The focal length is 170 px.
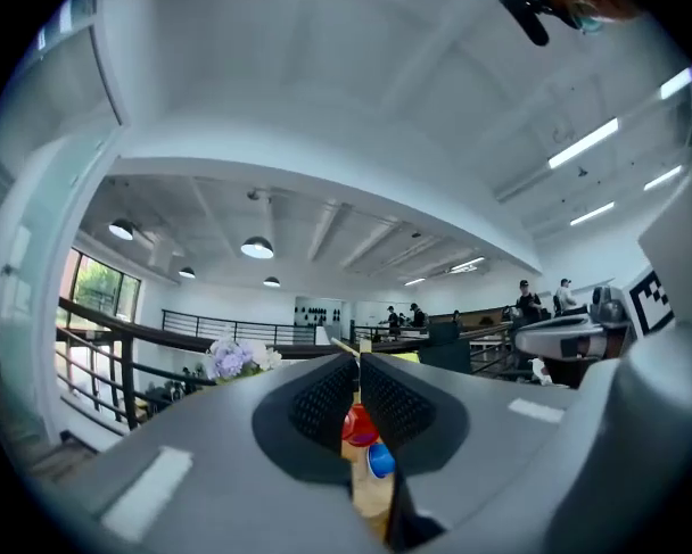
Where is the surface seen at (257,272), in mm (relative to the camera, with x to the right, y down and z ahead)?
(-3220, -152, 5933)

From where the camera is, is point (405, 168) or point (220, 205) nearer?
point (405, 168)

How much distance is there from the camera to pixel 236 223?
3977 mm

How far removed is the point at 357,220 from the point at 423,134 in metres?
2.536

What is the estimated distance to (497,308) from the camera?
14.755 ft

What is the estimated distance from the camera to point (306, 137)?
1253mm

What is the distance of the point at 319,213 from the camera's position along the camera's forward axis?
156.89 inches

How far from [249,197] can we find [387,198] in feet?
6.828

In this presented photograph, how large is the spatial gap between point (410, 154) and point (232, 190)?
330.5 cm

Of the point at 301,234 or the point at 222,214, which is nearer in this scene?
the point at 222,214

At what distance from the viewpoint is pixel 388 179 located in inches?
57.18

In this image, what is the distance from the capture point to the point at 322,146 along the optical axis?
4.210ft

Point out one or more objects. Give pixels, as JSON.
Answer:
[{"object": "red cup", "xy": [359, 424]}]

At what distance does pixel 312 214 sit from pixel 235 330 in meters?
4.682

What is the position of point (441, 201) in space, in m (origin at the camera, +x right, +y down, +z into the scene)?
(1.077, -0.855, 1.696)

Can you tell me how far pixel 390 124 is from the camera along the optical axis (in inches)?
68.30

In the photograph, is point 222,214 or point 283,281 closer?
point 222,214

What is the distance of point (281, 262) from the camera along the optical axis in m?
6.336
